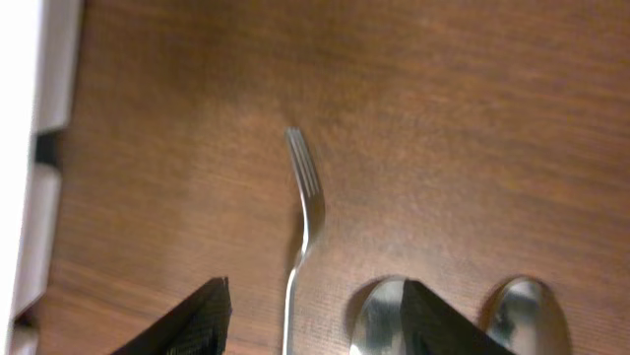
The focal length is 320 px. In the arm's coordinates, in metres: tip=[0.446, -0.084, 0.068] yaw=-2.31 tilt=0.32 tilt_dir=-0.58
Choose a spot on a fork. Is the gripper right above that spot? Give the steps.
Fork: at (311, 193)
Where the gripper would land: (320, 225)
Offset right in the picture ≈ -0.004 m
Offset up in the picture ≈ 0.018 m
Picture right, in the arm's axes = (cos(yaw), sin(yaw)) = (cos(-2.31), sin(-2.31)) = (-0.674, -0.739)
Picture up, in the arm's axes = (-sin(yaw), cos(yaw)) = (0.739, -0.674)
Move = offset right × picture right + offset up × picture up = -0.004 × (-0.674, -0.739) + 0.018 × (0.739, -0.674) = (0.016, -0.009) m
Goal = tip + move = (0.446, -0.084) + (0.016, -0.009) = (0.462, -0.093) m
Length of the move = √(0.016² + (-0.009)²) = 0.018 m
Lined up (within 0.02 m)? 0.018 < 0.02, so yes
